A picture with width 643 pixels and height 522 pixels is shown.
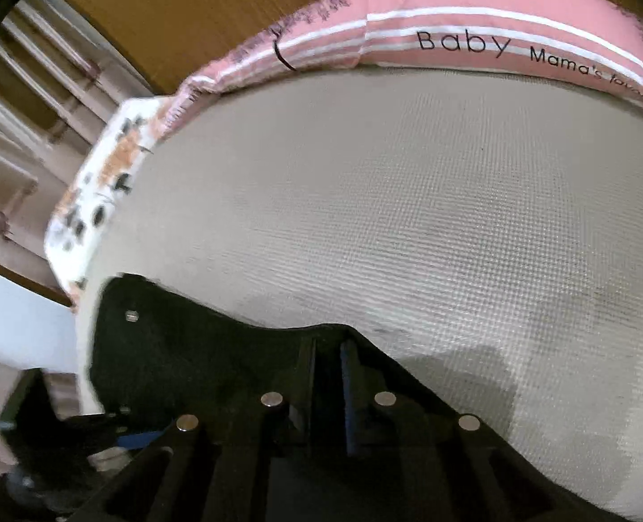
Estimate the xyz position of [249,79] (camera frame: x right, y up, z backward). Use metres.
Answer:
(-0.116, 0.291, -0.360)

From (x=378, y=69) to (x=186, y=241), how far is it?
11.93 inches

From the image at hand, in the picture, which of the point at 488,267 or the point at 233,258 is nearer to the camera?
the point at 488,267

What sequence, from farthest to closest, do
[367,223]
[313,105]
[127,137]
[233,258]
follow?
[127,137] → [313,105] → [233,258] → [367,223]

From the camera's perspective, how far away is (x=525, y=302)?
0.122m

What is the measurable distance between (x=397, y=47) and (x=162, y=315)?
0.333m

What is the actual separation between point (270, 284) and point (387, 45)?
0.269 m

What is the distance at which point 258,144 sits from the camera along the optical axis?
30.2 centimetres

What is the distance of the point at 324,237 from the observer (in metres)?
0.202

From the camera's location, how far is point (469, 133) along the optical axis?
0.587 ft

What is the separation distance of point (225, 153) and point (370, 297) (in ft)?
0.933

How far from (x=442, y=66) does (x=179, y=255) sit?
0.359 metres

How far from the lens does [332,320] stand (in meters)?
0.173

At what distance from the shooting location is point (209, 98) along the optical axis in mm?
457

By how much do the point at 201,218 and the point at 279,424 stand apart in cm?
27.4

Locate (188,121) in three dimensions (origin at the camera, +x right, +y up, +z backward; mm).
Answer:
(-288, 307, -494)

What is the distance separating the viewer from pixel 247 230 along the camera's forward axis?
24.6 cm

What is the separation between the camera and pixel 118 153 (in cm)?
53.2

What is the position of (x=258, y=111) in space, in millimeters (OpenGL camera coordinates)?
(-89, 213, -343)

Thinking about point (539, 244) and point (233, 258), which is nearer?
point (539, 244)

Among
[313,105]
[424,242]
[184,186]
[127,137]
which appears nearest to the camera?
[424,242]

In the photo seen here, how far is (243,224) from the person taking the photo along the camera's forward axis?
0.252 metres
